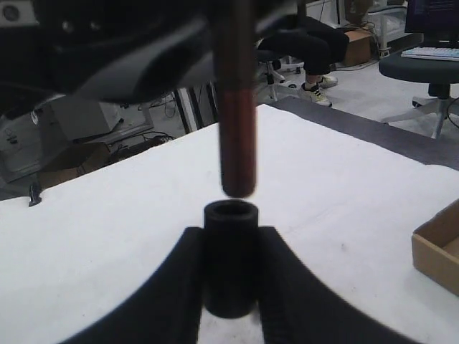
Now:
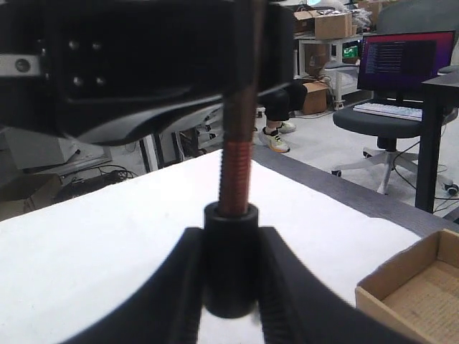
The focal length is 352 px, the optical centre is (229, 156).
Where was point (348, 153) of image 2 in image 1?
[396, 104]
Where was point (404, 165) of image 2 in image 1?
[458, 112]
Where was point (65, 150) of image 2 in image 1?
[109, 119]
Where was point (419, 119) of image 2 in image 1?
out of view
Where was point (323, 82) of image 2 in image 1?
[366, 29]
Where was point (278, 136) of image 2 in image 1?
[319, 91]
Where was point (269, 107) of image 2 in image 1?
[308, 62]
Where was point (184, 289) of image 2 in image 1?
on the gripper
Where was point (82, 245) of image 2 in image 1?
[130, 204]
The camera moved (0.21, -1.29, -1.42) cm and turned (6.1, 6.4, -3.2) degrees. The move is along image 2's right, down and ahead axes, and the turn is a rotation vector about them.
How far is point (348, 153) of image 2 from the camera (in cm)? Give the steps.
Same point in image 1: (396, 104)
Lens distortion: small
Corrected for the turn = (396, 104) rotated by (-6.1, -6.4, 3.2) degrees = (350, 151)
Disparity in x = 350 - 348 = 2 px, too small to triangulate
Estimated depth ≈ 246.8 cm
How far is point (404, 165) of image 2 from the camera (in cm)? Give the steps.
Same point in image 1: (458, 112)
Lens distortion: small
Corrected for the turn = (458, 112) rotated by (-6.1, -6.4, 3.2) degrees = (405, 162)
Disparity in y = 162 - 165 = -3 px, too small to triangulate
Estimated depth ≈ 196.9 cm
